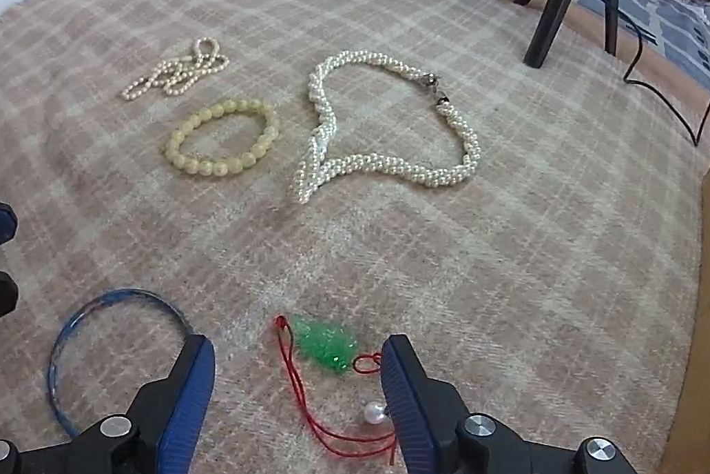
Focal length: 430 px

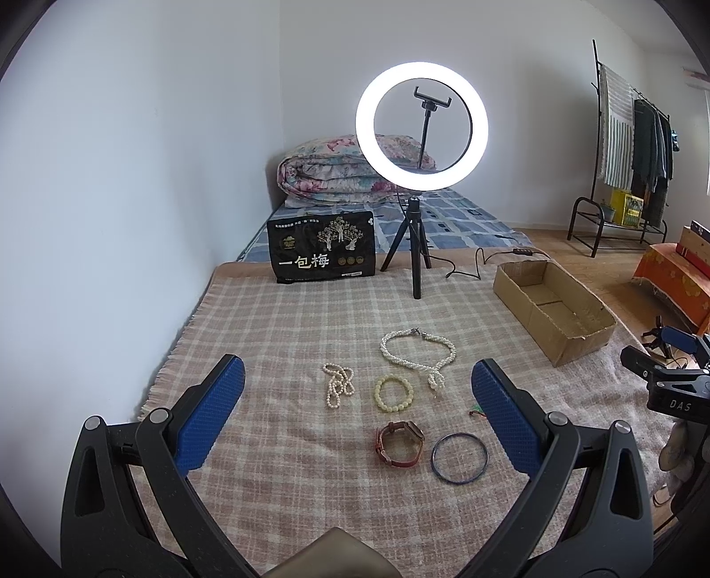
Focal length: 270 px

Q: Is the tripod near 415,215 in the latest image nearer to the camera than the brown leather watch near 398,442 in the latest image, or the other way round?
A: The brown leather watch.
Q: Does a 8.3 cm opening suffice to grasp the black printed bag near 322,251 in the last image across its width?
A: Nope.
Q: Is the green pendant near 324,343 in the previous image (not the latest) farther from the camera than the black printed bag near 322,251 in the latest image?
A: Nope.
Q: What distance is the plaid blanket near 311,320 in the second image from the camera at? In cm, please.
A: About 49.5 cm.
